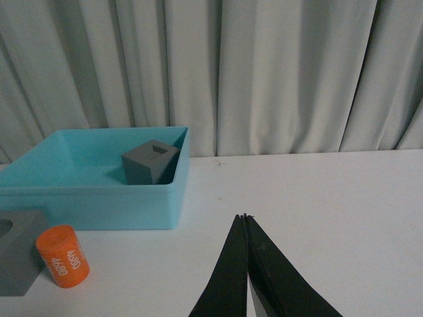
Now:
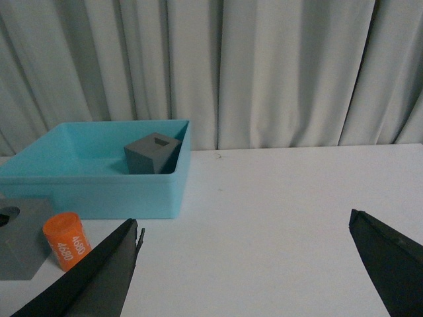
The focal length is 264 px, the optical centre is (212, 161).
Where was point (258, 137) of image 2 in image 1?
[258, 143]
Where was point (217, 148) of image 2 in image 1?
[216, 154]
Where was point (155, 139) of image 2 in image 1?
[153, 146]
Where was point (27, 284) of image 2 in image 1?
[20, 300]
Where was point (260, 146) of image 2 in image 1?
[260, 152]
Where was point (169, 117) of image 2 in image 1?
[167, 124]
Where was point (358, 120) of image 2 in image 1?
[359, 126]
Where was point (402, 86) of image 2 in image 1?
[404, 92]
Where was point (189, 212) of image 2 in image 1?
[188, 222]
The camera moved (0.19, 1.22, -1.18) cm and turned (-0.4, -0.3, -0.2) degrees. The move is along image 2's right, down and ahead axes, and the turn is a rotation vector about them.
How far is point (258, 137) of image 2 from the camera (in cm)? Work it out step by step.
In image 1: (258, 143)
Lens distortion: small
Corrected for the turn = (258, 143) rotated by (0.4, 0.3, 0.2) degrees = (260, 141)
Shift in y = 141 − 137 = 4 px, too small to triangulate
Estimated depth ≈ 70.1 cm
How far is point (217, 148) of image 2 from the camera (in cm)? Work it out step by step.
In image 1: (216, 154)
Lens distortion: small
Corrected for the turn = (216, 154) rotated by (0.4, 0.3, 0.2) degrees = (217, 152)
Shift in y = 152 − 148 = 4 px, too small to triangulate
Estimated depth ≈ 71.7 cm
